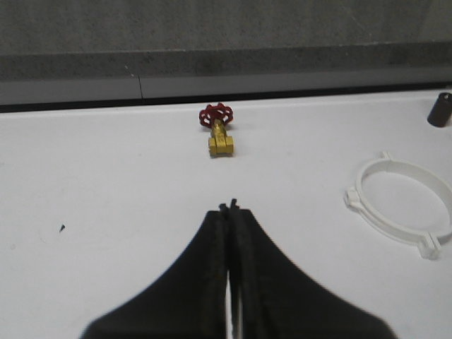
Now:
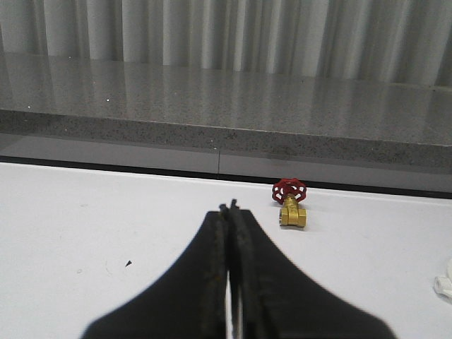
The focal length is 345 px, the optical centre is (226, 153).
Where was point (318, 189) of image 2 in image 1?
[243, 102]
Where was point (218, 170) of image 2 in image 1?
[141, 94]
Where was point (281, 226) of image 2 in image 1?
[211, 156]
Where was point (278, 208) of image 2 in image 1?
[206, 135]
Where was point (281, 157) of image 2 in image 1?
[205, 75]
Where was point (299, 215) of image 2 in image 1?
[227, 144]
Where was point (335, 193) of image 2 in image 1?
[262, 103]
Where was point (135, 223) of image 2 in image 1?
[61, 178]
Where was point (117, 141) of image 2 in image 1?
[15, 79]
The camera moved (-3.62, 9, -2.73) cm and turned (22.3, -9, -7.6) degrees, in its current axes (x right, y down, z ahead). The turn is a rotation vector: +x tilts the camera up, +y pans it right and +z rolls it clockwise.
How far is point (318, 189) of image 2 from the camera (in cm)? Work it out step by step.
Same point in image 1: (243, 102)
Lens distortion: small
Corrected for the turn = (243, 102) rotated by (-22.3, 9, 7.6) degrees = (297, 245)
Parallax in y = 245 - 189 = 56 px
Pixels from centre = 245 - 153 = 92 px
Depth = (focal length * move down - pixels from centre * move ahead) / parallax = (345 * 9 - 92 * (-2.73)) / 56 = (3105 - (-251.16)) / 56 = 3356.16 / 56 = 59.9 cm
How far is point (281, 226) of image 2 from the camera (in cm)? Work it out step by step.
Same point in image 1: (211, 156)
Lens distortion: small
Corrected for the turn = (211, 156) rotated by (-22.3, 9, 7.6) degrees = (257, 300)
Parallax in y = 300 - 226 = 74 px
Pixels from centre = 300 - 153 = 147 px
Depth = (focal length * move down - pixels from centre * move ahead) / parallax = (345 * 9 - 147 * (-2.73)) / 74 = (3105 - (-401.31)) / 74 = 3506.31 / 74 = 47.4 cm
